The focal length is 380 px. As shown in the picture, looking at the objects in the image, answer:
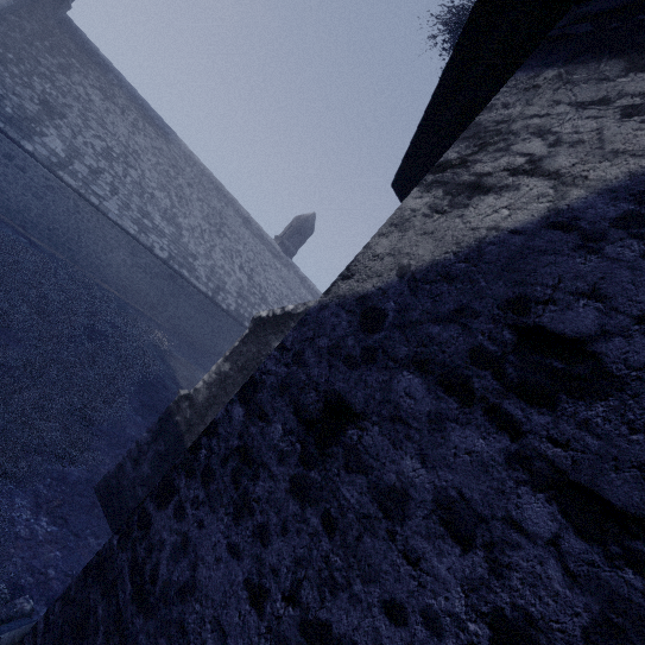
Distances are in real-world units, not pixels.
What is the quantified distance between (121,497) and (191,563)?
15.5ft

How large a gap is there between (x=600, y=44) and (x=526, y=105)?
53cm

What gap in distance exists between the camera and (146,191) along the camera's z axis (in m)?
20.5

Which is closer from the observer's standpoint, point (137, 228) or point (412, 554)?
point (412, 554)

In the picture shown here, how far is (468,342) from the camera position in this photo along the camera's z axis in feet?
6.25

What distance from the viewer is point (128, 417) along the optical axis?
29.9 ft

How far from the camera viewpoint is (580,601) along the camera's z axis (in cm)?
117

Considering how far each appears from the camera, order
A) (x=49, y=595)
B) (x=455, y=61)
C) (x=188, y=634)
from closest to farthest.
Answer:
1. (x=188, y=634)
2. (x=455, y=61)
3. (x=49, y=595)

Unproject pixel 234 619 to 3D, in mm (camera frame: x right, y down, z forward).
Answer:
(-423, 1427, 1730)

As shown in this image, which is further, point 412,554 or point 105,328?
point 105,328

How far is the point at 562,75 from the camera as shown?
2.68m

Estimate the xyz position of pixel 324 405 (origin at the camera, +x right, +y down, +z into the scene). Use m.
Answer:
(0.01, 0.49, 2.18)

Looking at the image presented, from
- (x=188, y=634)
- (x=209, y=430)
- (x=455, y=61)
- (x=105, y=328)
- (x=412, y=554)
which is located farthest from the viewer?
(x=105, y=328)

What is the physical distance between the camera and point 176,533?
226cm

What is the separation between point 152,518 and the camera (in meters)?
2.46

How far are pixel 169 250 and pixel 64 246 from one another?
192 inches

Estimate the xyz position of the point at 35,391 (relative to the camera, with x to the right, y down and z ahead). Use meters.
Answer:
(-5.12, 1.23, 6.43)

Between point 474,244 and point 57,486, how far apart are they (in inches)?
264

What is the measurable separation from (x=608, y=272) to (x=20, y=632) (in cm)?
545

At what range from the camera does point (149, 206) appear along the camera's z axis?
20.4 metres

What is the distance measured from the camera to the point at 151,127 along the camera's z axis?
22531 millimetres

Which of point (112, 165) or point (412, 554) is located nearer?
point (412, 554)

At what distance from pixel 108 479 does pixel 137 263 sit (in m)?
15.9
